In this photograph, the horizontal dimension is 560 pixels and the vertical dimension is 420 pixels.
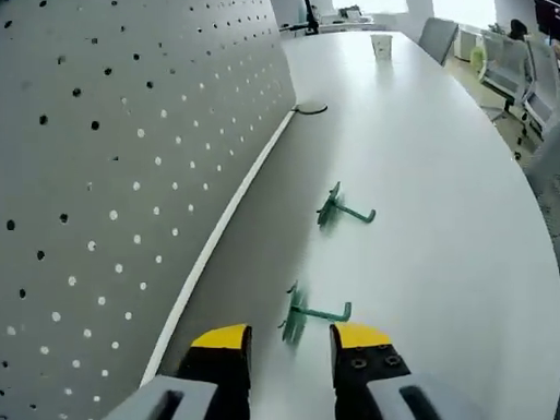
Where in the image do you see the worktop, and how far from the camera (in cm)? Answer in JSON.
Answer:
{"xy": [448, 203], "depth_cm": 17.5}

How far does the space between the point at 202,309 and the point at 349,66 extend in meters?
0.656

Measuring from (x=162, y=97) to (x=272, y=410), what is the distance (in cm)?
22.8

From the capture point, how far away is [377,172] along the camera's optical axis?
0.738ft

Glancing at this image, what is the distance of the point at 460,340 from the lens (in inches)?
3.95

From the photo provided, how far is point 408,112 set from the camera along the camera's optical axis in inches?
11.70

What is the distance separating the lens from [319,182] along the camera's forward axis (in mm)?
237

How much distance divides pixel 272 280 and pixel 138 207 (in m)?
0.113

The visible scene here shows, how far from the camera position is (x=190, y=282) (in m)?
0.186

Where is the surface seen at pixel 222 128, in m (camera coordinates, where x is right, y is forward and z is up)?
(-0.056, 0.210, 0.080)

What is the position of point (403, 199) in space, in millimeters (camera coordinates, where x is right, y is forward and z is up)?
(114, 193, 11)

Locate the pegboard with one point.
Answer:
[78,191]

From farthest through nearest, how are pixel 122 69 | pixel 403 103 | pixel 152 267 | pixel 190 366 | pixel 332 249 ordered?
pixel 403 103 → pixel 332 249 → pixel 152 267 → pixel 122 69 → pixel 190 366

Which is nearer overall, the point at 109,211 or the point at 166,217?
the point at 109,211

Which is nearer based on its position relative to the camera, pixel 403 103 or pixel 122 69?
pixel 122 69

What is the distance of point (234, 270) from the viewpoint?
7.48 inches

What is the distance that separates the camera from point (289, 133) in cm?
32.3

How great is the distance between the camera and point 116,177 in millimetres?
117

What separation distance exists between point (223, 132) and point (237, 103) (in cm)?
4.2
